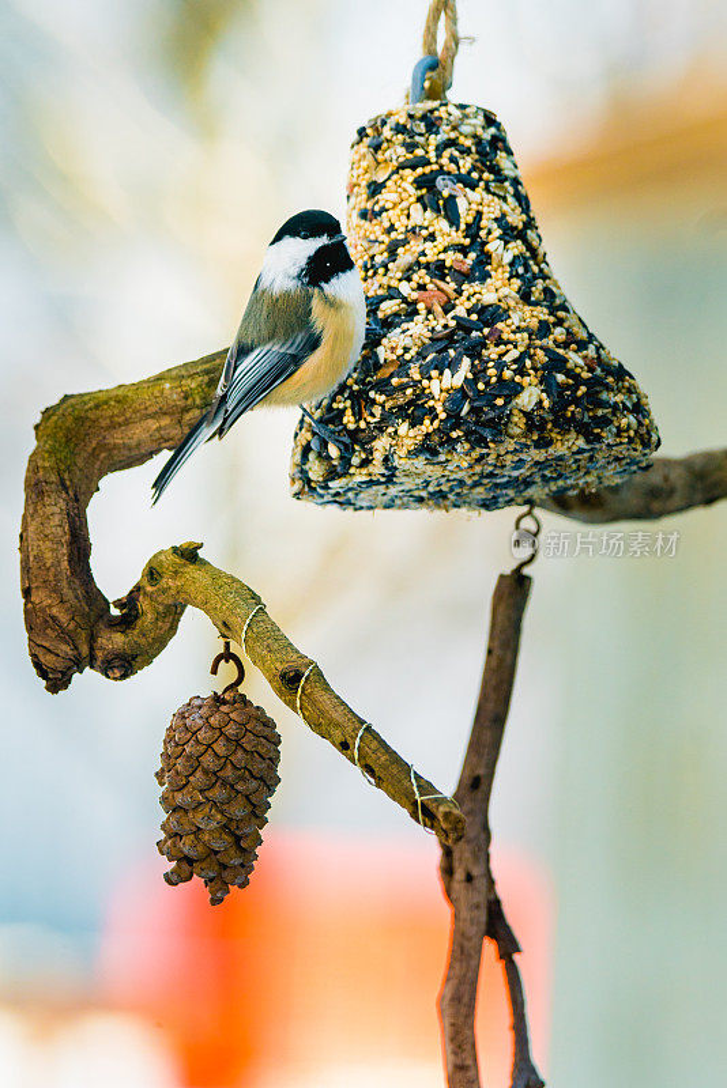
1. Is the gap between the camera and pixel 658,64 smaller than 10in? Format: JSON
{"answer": false}
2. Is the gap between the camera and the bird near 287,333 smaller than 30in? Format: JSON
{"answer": true}
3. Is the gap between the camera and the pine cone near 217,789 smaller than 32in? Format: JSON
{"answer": true}
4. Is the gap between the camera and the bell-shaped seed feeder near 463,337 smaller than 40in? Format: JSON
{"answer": true}
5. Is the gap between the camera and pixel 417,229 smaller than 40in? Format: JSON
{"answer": true}
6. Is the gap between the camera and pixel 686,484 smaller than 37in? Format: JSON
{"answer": true}
